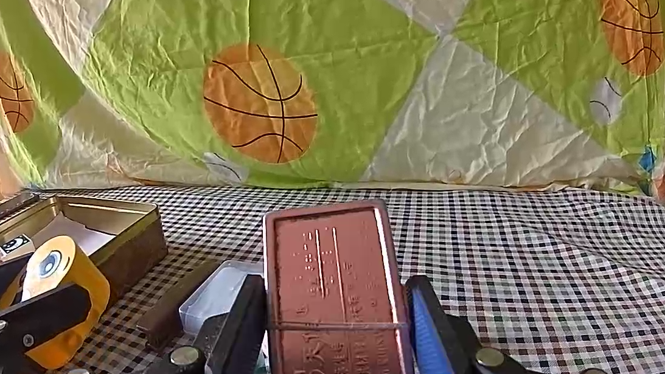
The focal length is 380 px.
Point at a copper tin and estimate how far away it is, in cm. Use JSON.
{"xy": [341, 363], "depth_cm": 9.8}
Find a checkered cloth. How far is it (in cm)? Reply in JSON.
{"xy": [571, 280], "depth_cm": 27.9}
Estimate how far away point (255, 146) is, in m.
0.482
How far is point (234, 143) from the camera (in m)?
0.483
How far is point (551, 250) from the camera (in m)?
0.330
